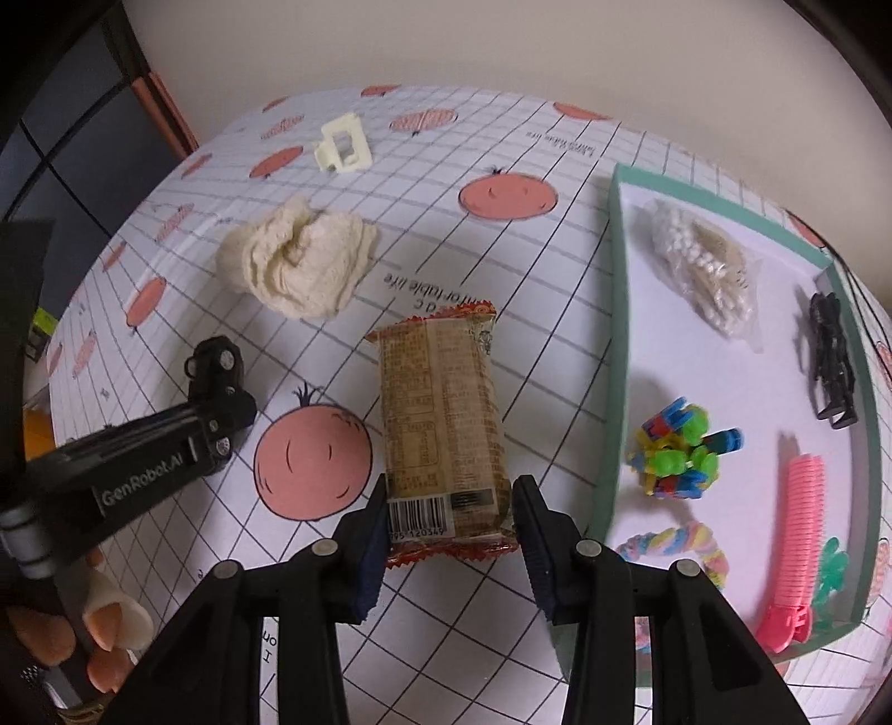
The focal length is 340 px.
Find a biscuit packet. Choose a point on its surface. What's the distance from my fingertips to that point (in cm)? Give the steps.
Where the fingertips would meet: pixel (455, 488), depth ≈ 12.9 cm
Biscuit packet: pixel (444, 452), depth ≈ 10.5 cm
Ahead = object depth - fingertip depth = 10.5 - 12.9 = -2.4 cm
Right of the fingertips ≈ -0.3 cm
Down from the fingertips ≈ -1.9 cm
Distance = √(ahead² + right² + down²) = √((-2.4)² + (-0.3)² + (-1.9)²) = 3.1 cm
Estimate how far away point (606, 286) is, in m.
0.175
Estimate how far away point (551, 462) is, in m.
0.146
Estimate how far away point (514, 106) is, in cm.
27.3
